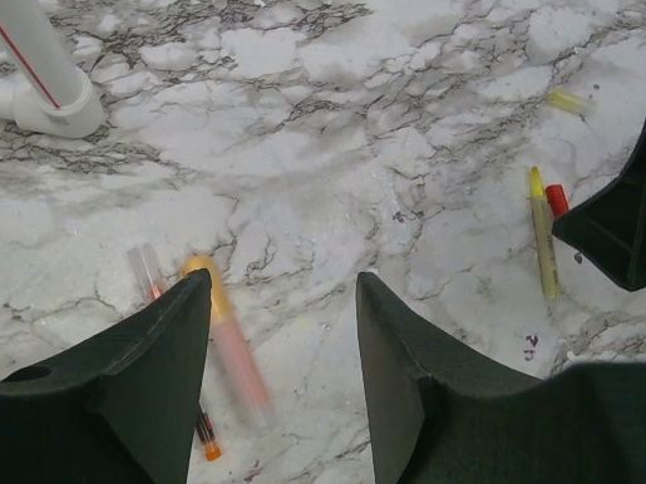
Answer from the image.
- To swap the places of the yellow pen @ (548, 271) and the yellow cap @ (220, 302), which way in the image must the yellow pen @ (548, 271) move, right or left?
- Left
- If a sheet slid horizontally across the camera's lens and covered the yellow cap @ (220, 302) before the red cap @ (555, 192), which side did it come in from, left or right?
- Left
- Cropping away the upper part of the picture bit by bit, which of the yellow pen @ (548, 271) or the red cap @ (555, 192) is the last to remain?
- The yellow pen
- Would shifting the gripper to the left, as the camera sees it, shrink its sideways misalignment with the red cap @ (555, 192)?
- No
